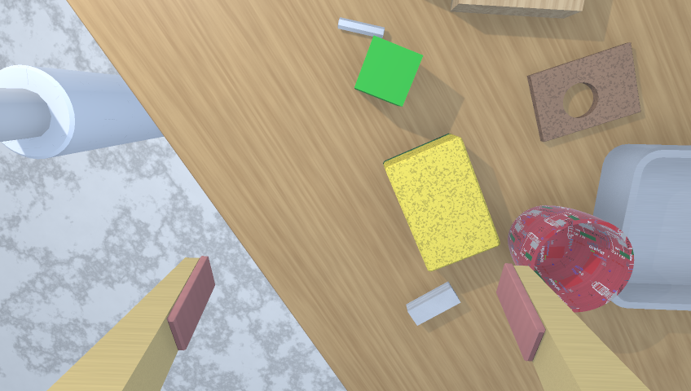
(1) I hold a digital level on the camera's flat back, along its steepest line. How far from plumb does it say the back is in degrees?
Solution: 76
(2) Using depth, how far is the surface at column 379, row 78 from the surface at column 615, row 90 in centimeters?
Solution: 23
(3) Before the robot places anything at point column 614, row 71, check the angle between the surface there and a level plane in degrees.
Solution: 0
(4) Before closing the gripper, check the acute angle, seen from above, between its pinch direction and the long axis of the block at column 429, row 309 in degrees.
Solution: 34
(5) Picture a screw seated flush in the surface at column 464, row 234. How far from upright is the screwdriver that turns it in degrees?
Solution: 0
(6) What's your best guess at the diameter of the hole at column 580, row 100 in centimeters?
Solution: 3
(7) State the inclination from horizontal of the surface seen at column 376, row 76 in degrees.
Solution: 0
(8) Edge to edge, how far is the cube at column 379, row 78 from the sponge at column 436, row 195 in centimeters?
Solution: 4
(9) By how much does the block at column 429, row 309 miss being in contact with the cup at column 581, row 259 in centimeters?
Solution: 7
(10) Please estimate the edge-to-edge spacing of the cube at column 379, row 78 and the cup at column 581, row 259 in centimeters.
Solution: 16
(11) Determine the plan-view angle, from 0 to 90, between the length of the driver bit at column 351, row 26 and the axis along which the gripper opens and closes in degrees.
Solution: 12
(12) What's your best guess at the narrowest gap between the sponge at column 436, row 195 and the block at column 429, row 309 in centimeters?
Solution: 4
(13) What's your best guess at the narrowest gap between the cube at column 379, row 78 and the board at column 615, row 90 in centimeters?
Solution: 11
